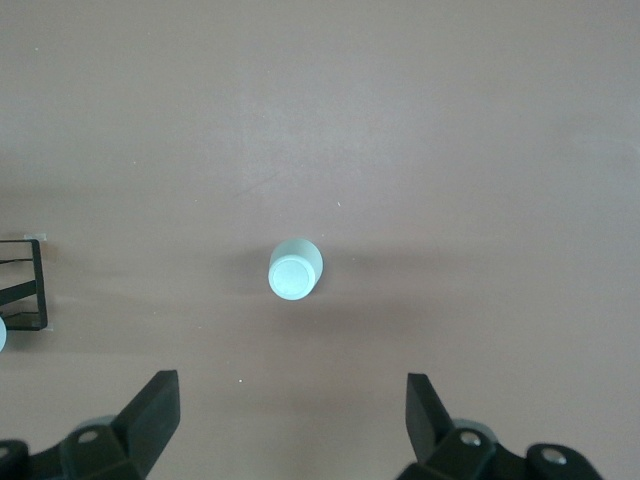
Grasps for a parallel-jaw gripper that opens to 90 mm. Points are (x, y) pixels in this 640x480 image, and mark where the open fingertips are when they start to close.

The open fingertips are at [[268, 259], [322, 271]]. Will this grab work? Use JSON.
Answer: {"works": true}

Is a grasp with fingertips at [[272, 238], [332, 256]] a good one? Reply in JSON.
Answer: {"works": false, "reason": "slips"}

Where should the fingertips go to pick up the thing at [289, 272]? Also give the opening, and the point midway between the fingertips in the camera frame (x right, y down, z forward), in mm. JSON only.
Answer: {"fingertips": [[266, 258], [324, 278]], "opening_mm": 78, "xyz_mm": [-35, 34, 492]}

